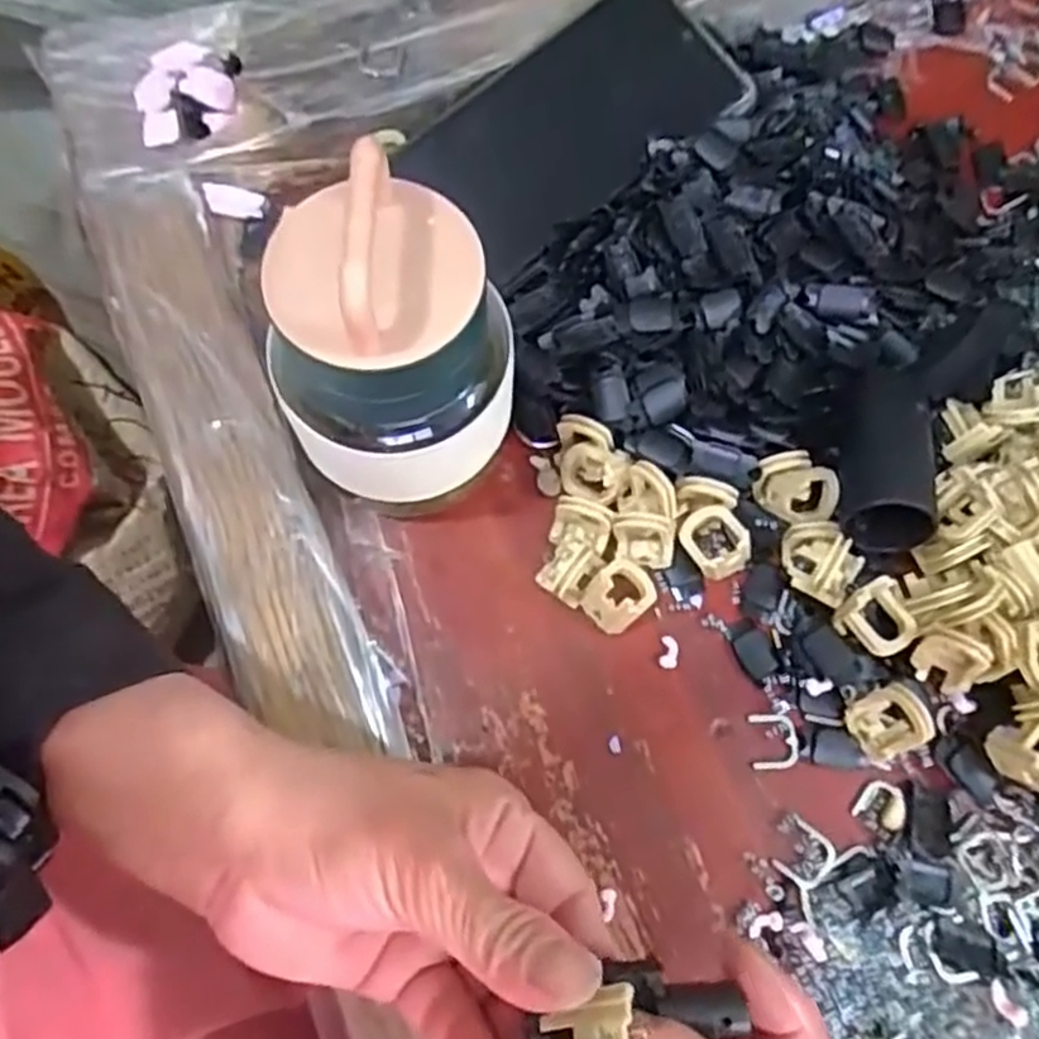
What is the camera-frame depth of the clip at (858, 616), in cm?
29.9
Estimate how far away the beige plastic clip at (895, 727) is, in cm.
28.8
